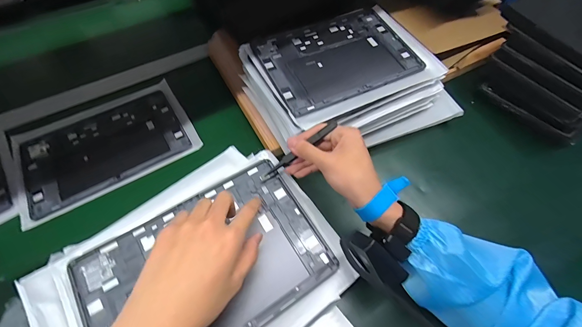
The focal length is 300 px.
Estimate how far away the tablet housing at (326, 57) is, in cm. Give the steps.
Endpoints: (274, 93), (406, 43)
True span ≈ 24.0 cm
Span in pixels = √((406 − 274)² + (93 − 43)²) = 141 px
Distance = focal length × true span ÷ span in pixels = 300 × 24.0 ÷ 141 = 51.1 cm
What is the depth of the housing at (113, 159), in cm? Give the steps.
Endpoints: (24, 186), (177, 114)
True span ≈ 30.1 cm
Span in pixels = √((177 − 24)² + (186 − 114)²) = 169 px
Distance = focal length × true span ÷ span in pixels = 300 × 30.1 ÷ 169 = 53.4 cm
